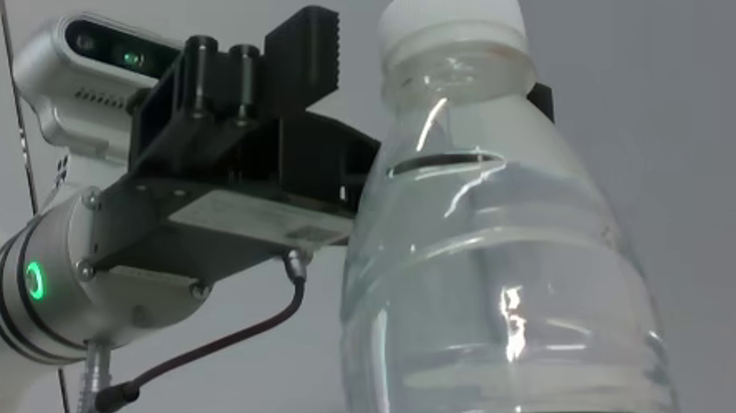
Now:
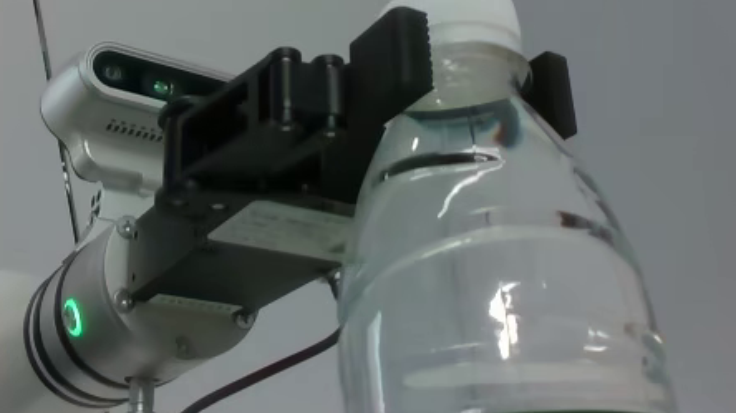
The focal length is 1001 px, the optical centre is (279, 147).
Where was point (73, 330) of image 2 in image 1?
[35, 293]
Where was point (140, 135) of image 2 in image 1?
[108, 103]
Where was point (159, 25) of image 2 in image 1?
out of view
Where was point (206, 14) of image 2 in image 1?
out of view
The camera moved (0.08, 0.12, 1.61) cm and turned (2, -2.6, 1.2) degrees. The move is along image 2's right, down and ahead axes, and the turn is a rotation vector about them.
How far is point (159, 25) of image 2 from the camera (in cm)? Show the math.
In image 1: out of view, so can't triangulate
Estimated depth: about 75.6 cm
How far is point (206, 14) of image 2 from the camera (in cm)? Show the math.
In image 1: out of view, so can't triangulate
Estimated depth: about 76.5 cm
